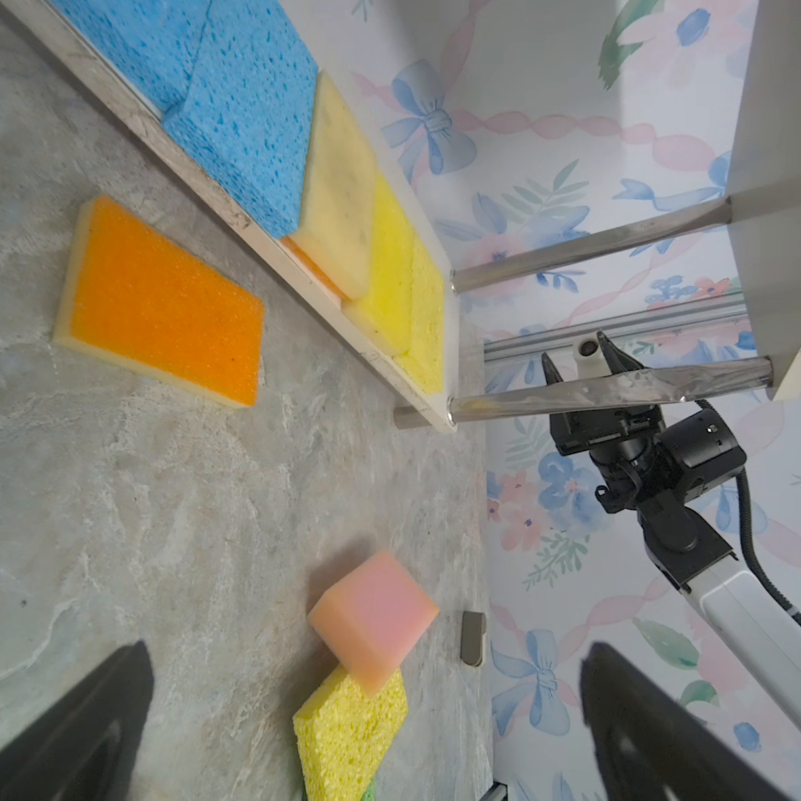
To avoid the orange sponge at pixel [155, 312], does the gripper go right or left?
right

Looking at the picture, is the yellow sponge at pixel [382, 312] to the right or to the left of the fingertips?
right

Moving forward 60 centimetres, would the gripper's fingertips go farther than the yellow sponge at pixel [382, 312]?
yes

